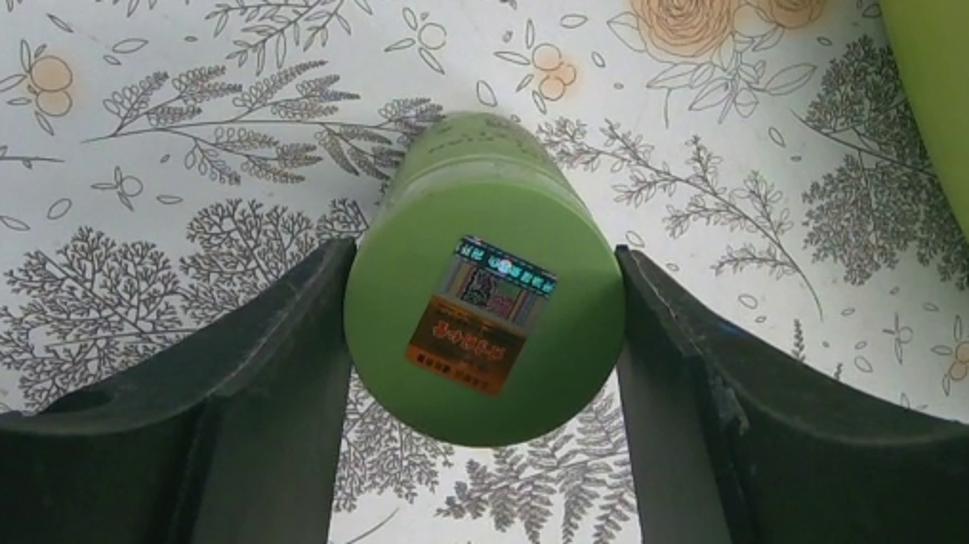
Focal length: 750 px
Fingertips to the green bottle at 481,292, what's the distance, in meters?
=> 0.020 meters.
